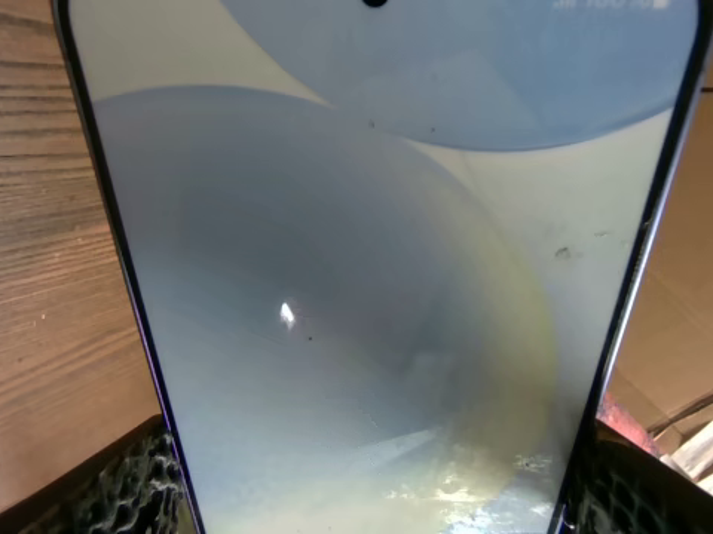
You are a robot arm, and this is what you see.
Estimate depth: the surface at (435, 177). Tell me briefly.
Maybe 0.061 m.
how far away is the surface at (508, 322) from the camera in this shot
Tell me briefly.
I'd estimate 0.068 m.
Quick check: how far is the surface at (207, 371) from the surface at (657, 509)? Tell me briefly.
Roughly 0.069 m in a straight line.
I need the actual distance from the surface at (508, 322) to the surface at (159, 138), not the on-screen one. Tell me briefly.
Roughly 0.053 m in a straight line.
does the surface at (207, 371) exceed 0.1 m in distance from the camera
no
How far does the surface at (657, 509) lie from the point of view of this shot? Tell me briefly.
Its depth is about 0.062 m.
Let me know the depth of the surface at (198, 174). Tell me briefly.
I'd estimate 0.064 m.
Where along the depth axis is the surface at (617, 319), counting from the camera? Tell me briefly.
Around 0.067 m.
